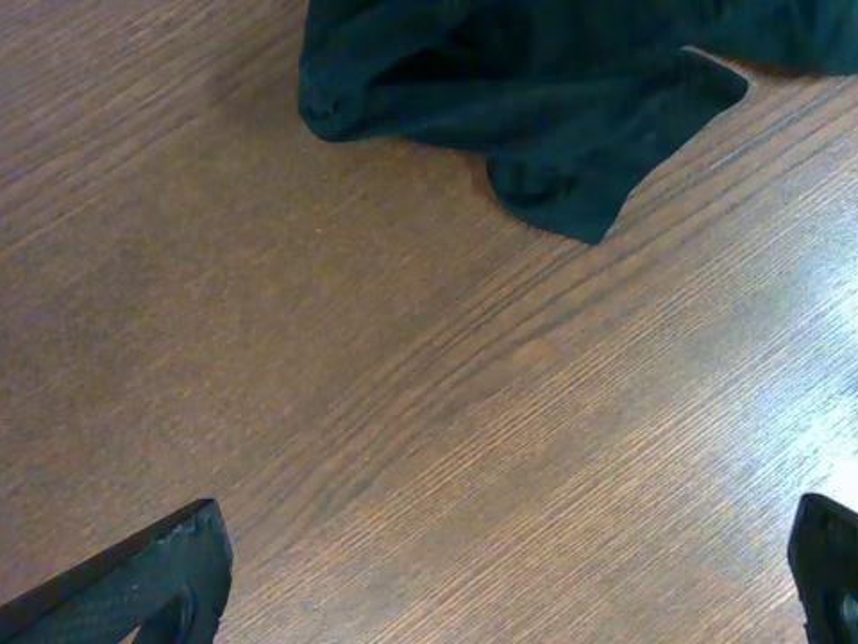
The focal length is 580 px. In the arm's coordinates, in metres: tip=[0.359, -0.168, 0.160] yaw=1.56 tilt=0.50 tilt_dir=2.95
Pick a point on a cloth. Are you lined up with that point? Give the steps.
Cloth: at (558, 86)
Going straight down, the gripper lands at: (475, 411)
Error right in the picture ≈ 0.036 m
Error up in the picture ≈ 0.150 m
Picture right, in the arm's axes = (cos(yaw), sin(yaw)) = (cos(1.56), sin(1.56)) = (0.011, 1.000)
Picture up, in the arm's axes = (-sin(yaw), cos(yaw)) = (-1.000, 0.011)
Move = error right × picture right + error up × picture up = 0.036 × (0.011, 1.000) + 0.150 × (-1.000, 0.011) = (-0.150, 0.038) m
Target = tip + move = (0.359, -0.168) + (-0.150, 0.038) = (0.209, -0.130) m
Length of the move = √((-0.150)² + 0.038²) = 0.155 m
Lined up (within 0.02 m)? 0.155 ≥ 0.02, so no
